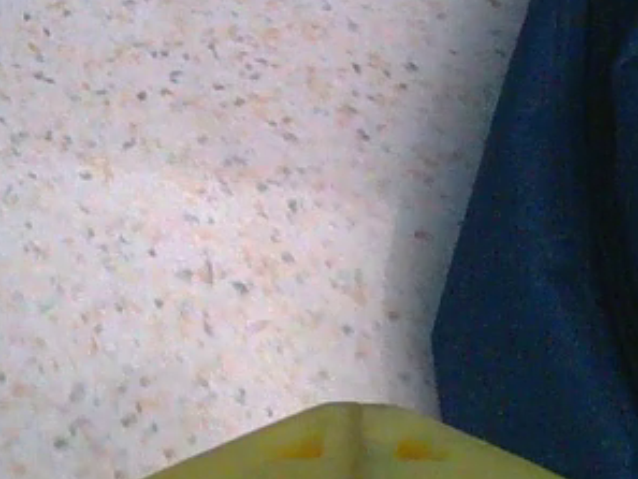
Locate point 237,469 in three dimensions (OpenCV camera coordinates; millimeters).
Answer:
(-7, 20, 77)

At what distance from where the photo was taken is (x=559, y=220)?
184 millimetres

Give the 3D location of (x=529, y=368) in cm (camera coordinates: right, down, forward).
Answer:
(4.5, 2.7, 18.2)

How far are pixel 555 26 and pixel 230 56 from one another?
88mm

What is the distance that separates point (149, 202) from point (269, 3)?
0.068 m

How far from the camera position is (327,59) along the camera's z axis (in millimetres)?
236

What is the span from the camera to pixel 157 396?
211 millimetres

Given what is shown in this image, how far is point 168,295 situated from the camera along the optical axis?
215 mm

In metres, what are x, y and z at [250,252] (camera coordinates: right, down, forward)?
(-0.018, 0.003, 0.222)

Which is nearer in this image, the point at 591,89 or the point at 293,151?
the point at 591,89

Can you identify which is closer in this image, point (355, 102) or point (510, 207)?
point (510, 207)

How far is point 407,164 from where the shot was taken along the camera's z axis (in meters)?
0.235

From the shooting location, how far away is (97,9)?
0.225m

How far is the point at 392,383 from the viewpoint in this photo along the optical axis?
0.732ft

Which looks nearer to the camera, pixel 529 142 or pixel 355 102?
pixel 529 142

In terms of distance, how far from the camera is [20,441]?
0.202m

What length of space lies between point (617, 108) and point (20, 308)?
0.485 ft

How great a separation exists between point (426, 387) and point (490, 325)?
38 mm

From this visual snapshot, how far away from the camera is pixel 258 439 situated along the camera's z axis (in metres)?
0.083

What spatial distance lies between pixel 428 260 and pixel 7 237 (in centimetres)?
10.9

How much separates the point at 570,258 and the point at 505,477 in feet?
0.374
